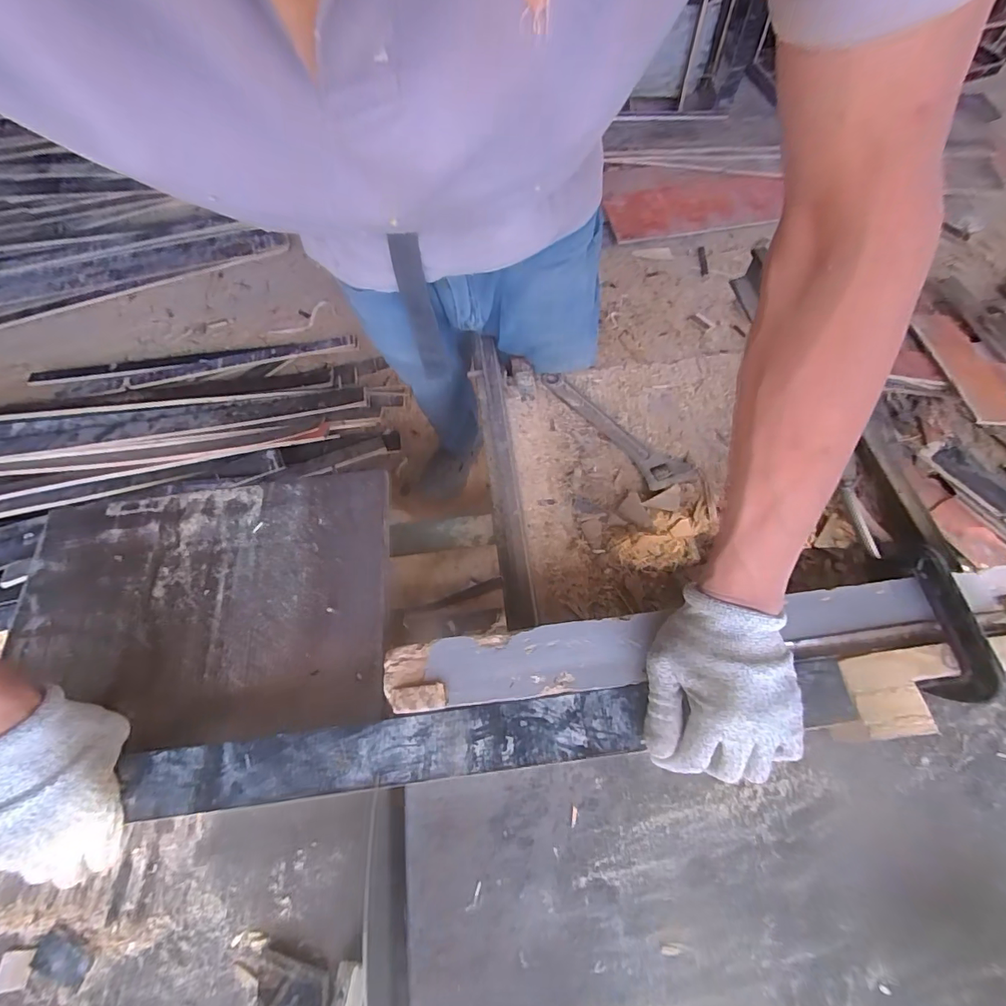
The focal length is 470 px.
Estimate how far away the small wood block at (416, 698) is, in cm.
37.6
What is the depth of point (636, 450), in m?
0.659
